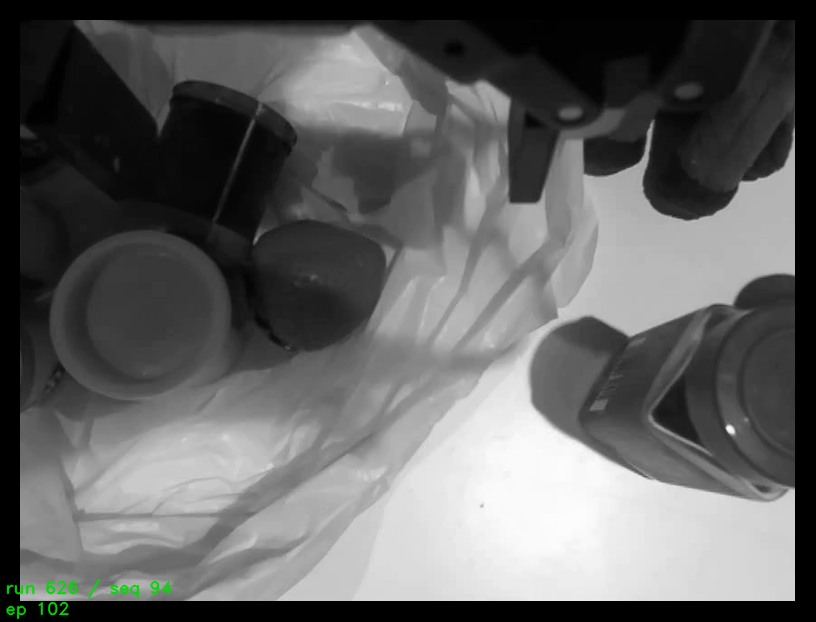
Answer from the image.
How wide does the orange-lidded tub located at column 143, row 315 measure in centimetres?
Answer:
5.3 centimeters.
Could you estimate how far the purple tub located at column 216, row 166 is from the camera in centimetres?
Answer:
22.8 centimeters.
